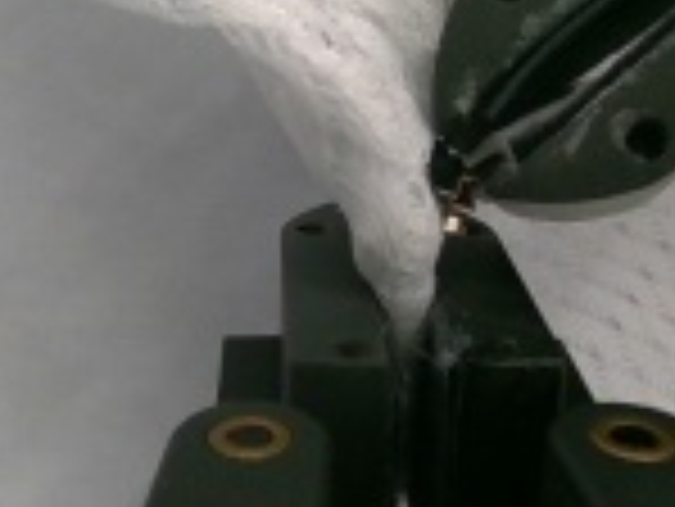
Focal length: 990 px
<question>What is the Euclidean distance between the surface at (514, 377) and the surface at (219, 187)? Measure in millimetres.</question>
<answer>69 mm</answer>
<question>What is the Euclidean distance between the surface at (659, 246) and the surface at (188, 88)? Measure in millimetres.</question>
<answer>81 mm</answer>
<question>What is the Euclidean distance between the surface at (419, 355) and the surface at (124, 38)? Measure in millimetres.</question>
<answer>73 mm</answer>
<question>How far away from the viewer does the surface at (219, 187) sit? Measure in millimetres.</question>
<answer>129 mm</answer>
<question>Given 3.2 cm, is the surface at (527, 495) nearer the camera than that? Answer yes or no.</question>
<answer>no</answer>
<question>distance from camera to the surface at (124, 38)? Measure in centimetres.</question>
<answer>12.8 cm</answer>
